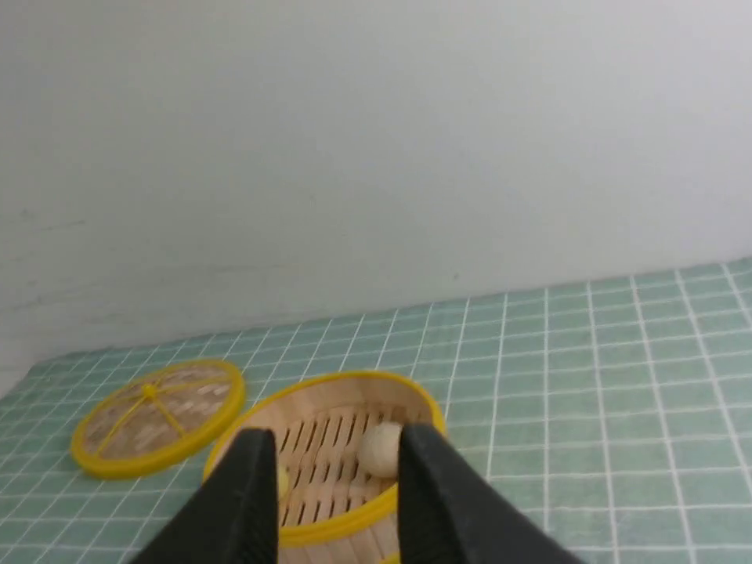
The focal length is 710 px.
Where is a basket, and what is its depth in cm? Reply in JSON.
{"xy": [330, 529], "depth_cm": 54.1}
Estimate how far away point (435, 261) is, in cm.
92.4
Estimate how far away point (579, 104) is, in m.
0.763
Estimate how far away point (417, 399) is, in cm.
66.9
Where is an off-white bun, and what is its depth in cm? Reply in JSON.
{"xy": [380, 449], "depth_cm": 61.7}
